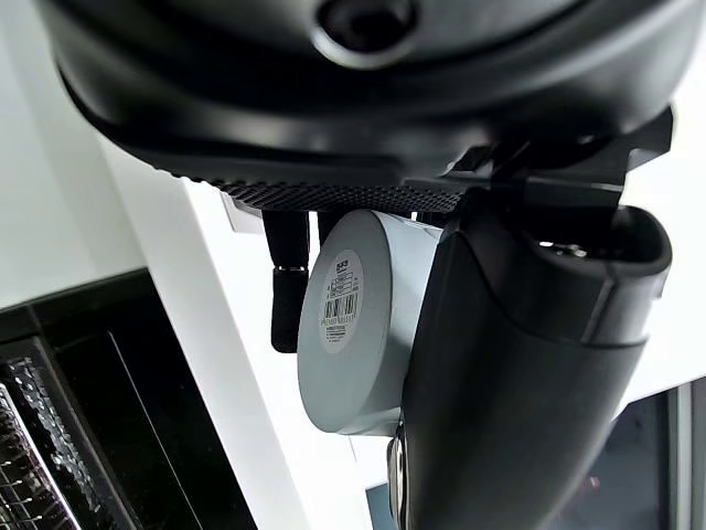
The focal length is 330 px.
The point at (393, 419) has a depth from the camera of 8.5 cm.
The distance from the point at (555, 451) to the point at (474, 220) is 4.3 cm.
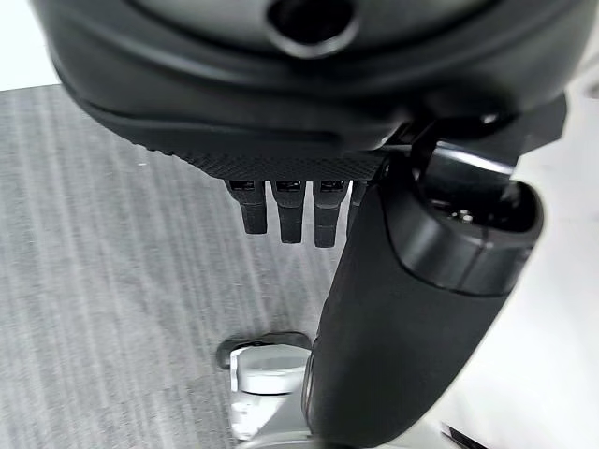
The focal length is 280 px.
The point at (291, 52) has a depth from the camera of 4.5 cm.
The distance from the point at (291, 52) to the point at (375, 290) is 4.6 cm.
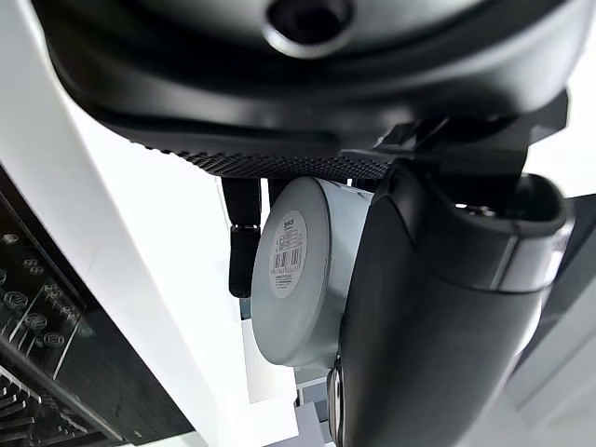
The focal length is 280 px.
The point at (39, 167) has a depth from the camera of 13.0 cm.
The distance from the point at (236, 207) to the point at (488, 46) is 12.5 cm.
